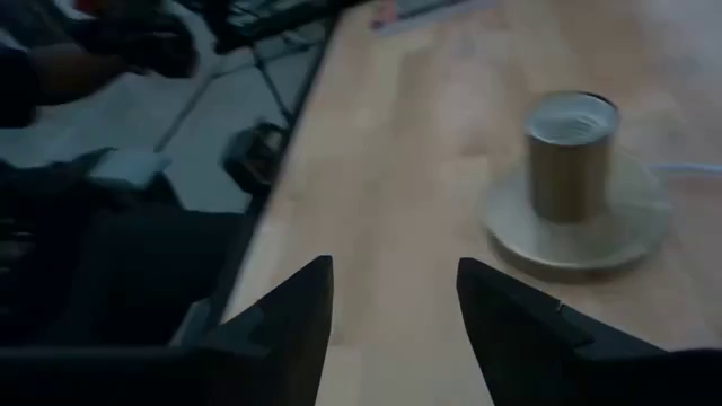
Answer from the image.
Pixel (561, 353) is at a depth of 6cm.
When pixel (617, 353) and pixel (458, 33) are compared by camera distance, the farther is pixel (458, 33).
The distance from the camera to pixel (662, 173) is 22cm.
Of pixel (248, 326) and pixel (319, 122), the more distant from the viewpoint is pixel (319, 122).
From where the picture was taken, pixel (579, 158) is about 17cm away.
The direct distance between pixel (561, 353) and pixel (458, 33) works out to 44cm.
